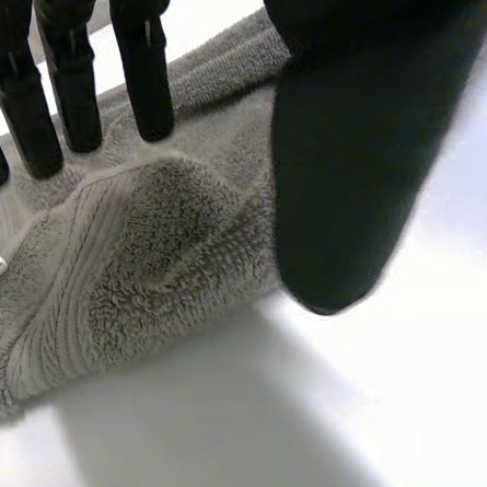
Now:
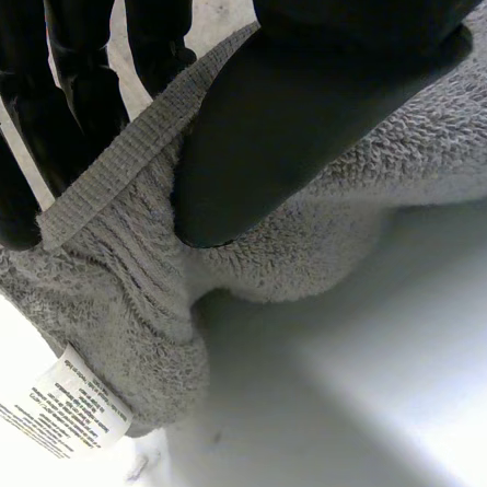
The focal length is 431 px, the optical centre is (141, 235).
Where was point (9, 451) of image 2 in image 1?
out of view
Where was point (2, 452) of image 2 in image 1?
out of view
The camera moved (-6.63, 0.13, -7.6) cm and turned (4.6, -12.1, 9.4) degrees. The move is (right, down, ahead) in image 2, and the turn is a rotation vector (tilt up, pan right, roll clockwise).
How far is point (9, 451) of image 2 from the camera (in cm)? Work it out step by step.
Same point in image 1: out of view, so can't triangulate
Depth by eye ≈ 35.8 cm
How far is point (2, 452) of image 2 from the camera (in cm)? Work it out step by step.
Same point in image 1: out of view, so can't triangulate
Depth by eye ≈ 36.5 cm
